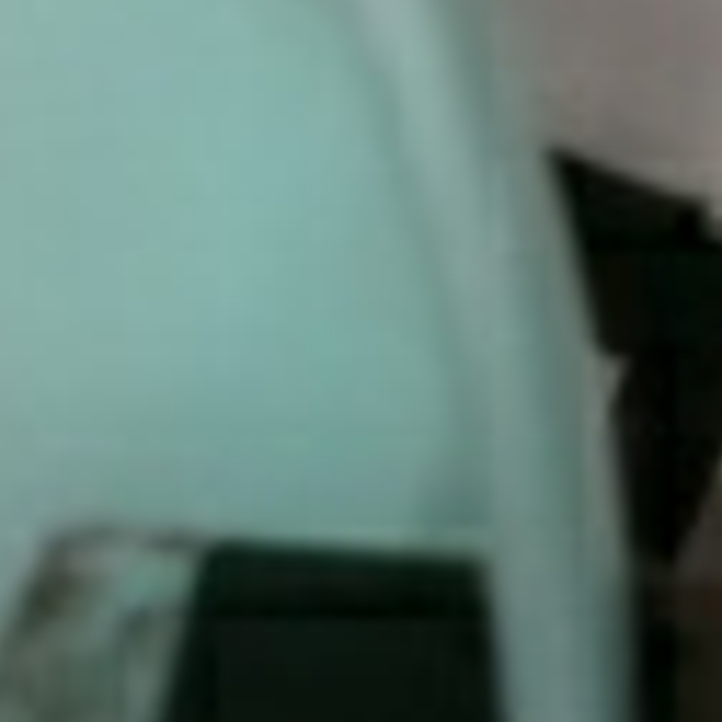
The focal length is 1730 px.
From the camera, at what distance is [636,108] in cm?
27.7

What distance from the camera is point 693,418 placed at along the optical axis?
0.778 ft

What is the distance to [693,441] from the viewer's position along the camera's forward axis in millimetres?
237

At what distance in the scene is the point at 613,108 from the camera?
10.95 inches

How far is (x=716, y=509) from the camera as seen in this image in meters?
0.237

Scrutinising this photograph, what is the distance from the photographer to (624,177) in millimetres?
240

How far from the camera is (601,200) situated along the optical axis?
240 millimetres

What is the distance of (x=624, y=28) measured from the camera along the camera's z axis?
10.86 inches

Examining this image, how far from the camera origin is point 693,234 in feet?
0.773
